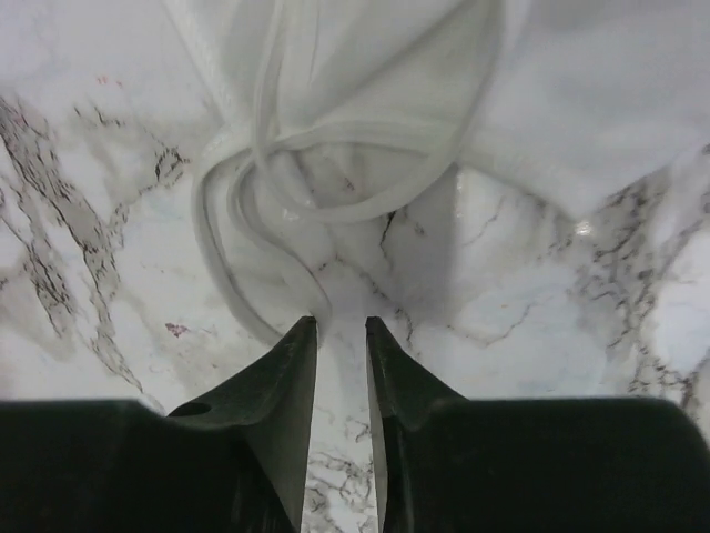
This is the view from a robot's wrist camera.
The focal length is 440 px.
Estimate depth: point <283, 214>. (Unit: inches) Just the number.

5.3

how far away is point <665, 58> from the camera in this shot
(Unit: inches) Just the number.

3.9

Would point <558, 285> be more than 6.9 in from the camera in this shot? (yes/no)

No

